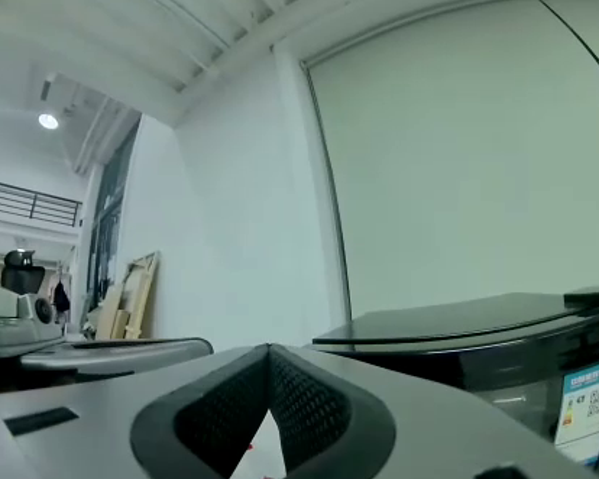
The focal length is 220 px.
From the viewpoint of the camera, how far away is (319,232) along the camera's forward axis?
86.4cm

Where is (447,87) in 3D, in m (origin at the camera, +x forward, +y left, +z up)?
(0.846, -0.735, 0.726)

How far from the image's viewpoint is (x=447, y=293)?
751 millimetres

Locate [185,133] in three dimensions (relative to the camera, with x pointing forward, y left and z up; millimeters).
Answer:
(1603, 948, 914)

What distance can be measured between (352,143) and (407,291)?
736 millimetres

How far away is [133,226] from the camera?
5.964 ft

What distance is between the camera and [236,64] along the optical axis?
4.391 ft

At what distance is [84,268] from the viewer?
388.8 centimetres

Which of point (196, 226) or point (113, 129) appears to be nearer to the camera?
point (196, 226)

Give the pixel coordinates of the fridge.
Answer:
(517, 340)

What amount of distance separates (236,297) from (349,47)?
167.1cm

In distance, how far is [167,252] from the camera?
4.584 ft

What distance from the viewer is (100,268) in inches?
128.30

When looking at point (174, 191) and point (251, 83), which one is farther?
point (174, 191)

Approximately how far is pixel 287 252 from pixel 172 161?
1432 mm

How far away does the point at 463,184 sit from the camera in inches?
30.80

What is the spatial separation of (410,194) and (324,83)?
89.6cm

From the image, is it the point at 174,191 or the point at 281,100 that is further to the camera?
the point at 174,191
